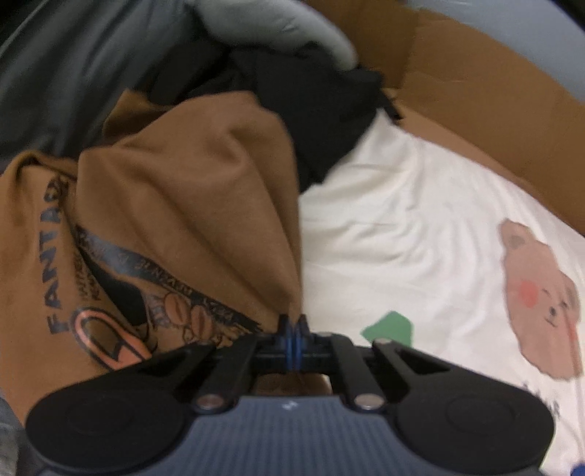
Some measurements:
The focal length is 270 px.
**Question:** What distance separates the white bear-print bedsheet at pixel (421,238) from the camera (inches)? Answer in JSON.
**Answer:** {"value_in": 10.6}

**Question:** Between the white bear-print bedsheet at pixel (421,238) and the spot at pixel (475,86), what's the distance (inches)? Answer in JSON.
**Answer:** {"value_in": 14.9}

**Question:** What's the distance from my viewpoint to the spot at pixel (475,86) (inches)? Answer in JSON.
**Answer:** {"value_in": 13.8}

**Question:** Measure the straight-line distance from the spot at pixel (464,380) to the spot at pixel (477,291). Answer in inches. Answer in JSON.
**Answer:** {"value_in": 9.2}

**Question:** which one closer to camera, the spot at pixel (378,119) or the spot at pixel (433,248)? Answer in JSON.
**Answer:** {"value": "spot at pixel (433,248)"}

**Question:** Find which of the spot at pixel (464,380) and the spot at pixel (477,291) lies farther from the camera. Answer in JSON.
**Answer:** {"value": "spot at pixel (477,291)"}

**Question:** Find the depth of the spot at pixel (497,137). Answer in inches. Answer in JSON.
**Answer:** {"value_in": 15.1}

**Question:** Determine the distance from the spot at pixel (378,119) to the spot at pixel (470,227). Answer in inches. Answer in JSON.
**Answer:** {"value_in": 7.3}

